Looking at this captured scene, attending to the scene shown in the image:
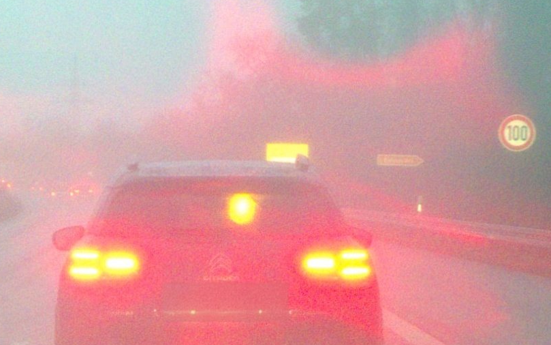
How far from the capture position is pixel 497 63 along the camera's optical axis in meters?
48.0

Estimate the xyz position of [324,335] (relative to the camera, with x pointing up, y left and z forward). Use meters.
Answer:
(-0.80, -0.24, 11.54)

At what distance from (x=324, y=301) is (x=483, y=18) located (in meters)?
36.9

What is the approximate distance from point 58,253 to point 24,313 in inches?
13.4

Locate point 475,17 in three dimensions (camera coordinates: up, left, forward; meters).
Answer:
(3.16, -4.10, 48.11)

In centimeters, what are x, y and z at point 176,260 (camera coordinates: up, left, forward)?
(-44, 49, 1164)

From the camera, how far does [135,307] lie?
38.1 ft

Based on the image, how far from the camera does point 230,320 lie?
1148 centimetres

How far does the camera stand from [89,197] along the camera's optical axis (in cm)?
1158

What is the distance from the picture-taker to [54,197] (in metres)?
11.5

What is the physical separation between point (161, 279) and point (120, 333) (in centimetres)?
33

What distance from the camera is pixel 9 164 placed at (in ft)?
157

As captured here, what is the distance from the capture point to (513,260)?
4801 centimetres

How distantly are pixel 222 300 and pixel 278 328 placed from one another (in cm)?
31

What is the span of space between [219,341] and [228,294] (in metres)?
0.24

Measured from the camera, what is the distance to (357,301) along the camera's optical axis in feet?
37.7

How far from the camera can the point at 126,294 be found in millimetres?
11485
